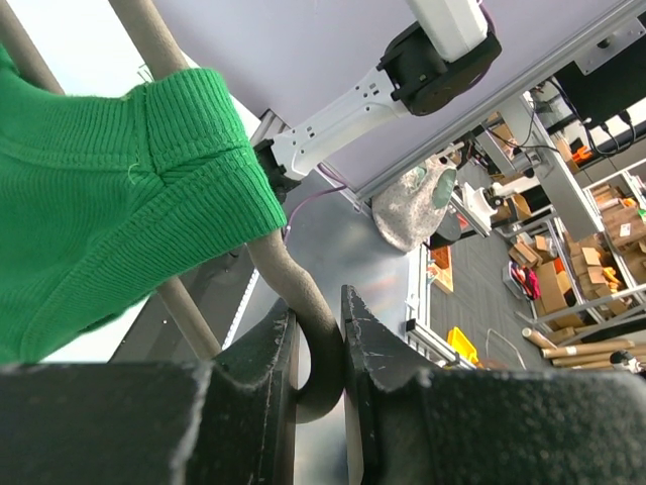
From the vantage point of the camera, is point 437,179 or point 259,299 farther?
point 437,179

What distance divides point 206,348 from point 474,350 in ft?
9.201

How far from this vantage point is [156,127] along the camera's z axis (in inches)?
3.72

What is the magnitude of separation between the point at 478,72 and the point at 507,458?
0.527 metres

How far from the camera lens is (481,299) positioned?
10.617 ft

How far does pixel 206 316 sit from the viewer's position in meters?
0.560

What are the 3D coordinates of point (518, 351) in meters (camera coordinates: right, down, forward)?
(1.613, 0.887, 3.294)

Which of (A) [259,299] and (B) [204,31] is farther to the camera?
(B) [204,31]

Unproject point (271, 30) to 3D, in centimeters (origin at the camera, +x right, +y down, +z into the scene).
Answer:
(-11.0, -42.6, 77.7)

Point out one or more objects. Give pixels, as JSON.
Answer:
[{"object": "hanger", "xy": [288, 267]}]

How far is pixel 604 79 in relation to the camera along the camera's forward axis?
0.796 m

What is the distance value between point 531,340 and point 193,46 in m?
3.704

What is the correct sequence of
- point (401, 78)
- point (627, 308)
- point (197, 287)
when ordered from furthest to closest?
point (627, 308) > point (197, 287) > point (401, 78)

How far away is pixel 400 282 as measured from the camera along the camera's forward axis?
955 mm

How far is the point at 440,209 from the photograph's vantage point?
3.102ft

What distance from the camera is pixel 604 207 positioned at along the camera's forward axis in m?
3.913

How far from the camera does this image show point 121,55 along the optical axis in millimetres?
671

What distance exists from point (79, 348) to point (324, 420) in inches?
14.50
